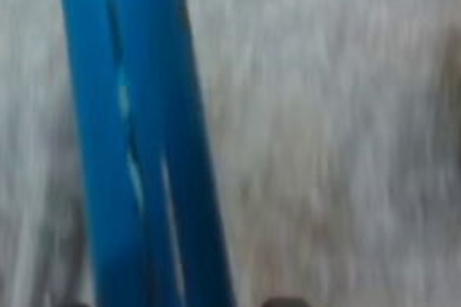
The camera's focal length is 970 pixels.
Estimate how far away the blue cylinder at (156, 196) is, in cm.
11.3
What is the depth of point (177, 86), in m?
0.11
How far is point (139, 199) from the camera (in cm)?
10.6
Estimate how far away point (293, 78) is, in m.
0.17
